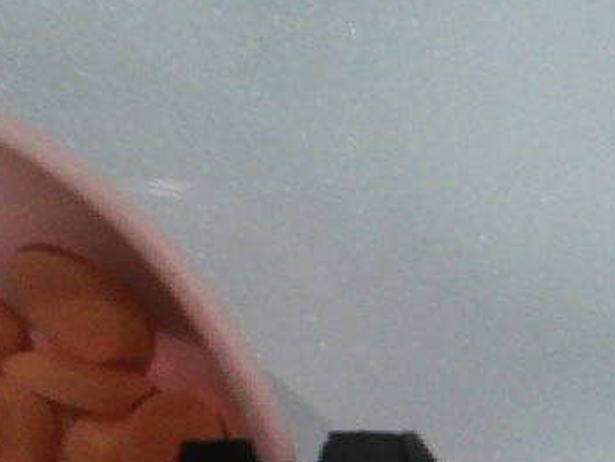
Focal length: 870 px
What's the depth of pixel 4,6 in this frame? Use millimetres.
175
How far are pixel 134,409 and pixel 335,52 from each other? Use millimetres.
76
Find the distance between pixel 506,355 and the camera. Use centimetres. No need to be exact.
16
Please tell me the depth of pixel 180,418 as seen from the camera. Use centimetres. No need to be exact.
14
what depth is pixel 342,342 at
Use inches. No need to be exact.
6
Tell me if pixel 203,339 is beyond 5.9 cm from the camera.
Yes
